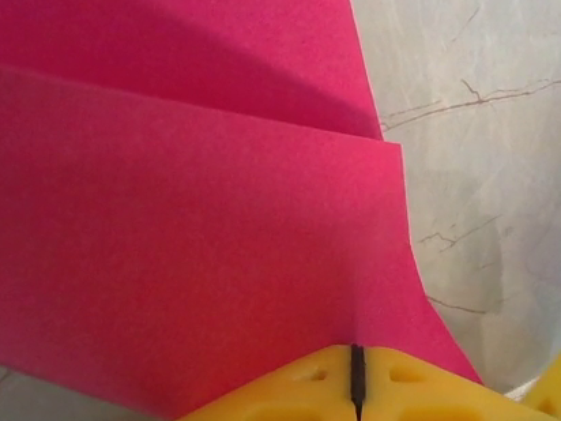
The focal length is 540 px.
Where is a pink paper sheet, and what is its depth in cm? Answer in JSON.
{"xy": [142, 252], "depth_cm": 6.4}
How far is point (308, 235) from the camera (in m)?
0.08
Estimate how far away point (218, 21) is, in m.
0.06
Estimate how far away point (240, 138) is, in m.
0.07
